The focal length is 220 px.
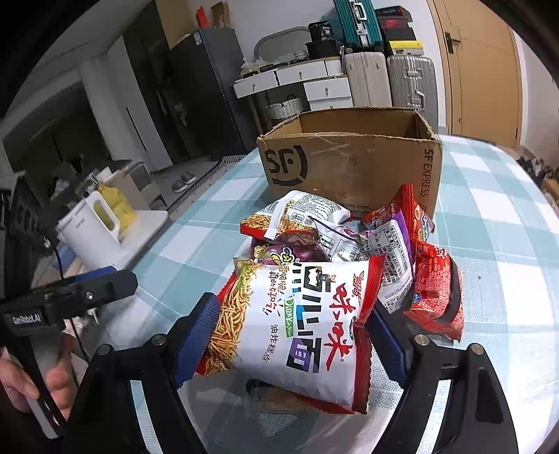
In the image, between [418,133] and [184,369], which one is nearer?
[184,369]

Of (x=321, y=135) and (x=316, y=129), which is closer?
(x=321, y=135)

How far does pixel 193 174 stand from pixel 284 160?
2507mm

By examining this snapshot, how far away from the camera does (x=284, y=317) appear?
0.104 m

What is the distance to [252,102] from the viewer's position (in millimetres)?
1874

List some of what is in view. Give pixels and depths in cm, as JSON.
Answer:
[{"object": "white noodle bag", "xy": [297, 314], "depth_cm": 10.3}, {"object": "cardboard box", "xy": [349, 163], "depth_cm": 21.5}, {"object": "red packet", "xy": [436, 290], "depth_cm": 12.0}]

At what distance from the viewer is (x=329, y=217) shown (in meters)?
0.213

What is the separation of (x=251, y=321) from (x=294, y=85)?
2468 mm

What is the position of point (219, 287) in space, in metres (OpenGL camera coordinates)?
(-0.085, -0.055, -0.246)

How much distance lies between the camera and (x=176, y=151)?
109.51 inches

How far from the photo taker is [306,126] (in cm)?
36.0

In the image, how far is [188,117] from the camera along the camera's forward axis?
220.1 cm

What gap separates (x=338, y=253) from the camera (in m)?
0.161

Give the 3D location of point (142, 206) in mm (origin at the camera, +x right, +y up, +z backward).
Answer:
(-1033, 245, -1234)

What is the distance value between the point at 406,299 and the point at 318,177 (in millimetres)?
166

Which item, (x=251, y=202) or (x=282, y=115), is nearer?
(x=251, y=202)

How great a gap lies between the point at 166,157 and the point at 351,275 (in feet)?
12.079

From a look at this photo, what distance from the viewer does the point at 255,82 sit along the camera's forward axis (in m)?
1.548
